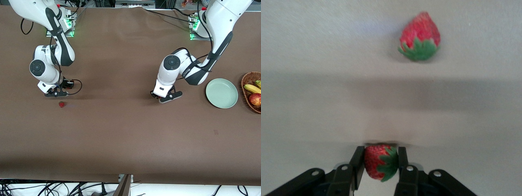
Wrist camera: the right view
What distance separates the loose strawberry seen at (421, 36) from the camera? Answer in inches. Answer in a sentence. The distance between the lens and the loose strawberry seen at (421, 36) is 4.3in.
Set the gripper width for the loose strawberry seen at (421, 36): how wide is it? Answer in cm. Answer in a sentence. To fit around the loose strawberry seen at (421, 36), the fingers should spread 3.1cm.
